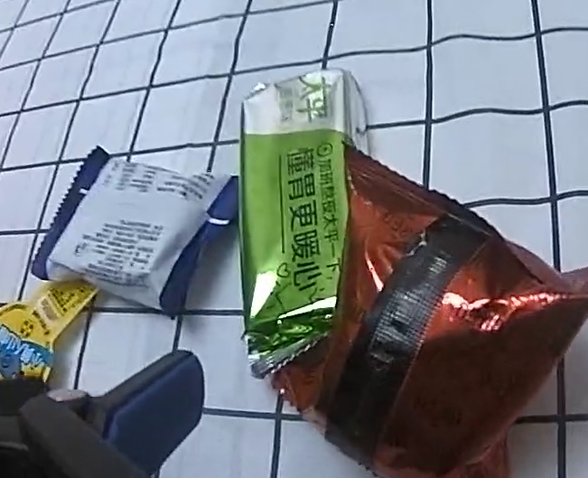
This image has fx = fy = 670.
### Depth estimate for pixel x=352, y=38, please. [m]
Around 0.288 meters.

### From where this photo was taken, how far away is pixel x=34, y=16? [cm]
Its depth is about 40.9 centimeters.

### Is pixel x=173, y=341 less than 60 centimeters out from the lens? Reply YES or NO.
YES

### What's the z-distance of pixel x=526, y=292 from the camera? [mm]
Close to 147 millimeters.

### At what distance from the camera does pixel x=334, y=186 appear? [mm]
That's 234 millimeters.

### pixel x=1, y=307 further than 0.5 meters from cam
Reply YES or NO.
NO

